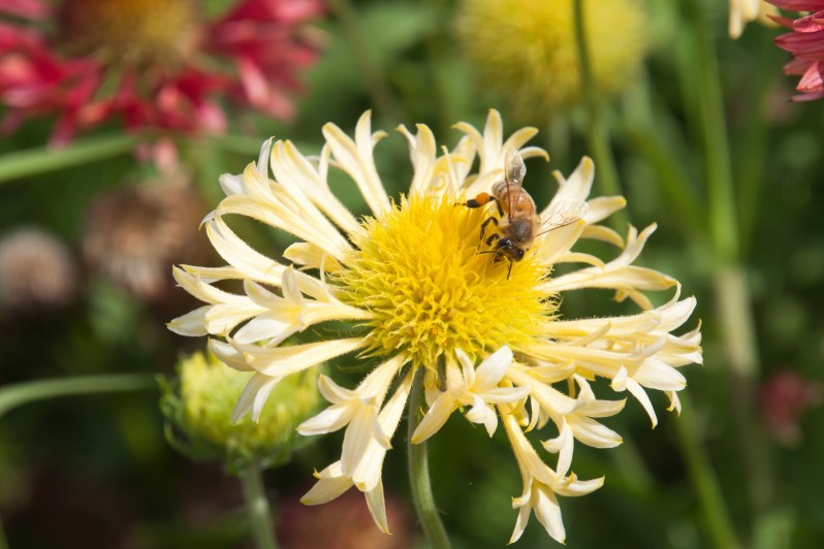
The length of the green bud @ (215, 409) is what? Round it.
0.02 meters
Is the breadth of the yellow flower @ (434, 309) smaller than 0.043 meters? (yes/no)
no
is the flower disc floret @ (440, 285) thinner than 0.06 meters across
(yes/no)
yes
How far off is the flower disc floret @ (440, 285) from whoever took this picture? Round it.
0.21 meters
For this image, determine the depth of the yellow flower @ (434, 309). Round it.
0.20 meters
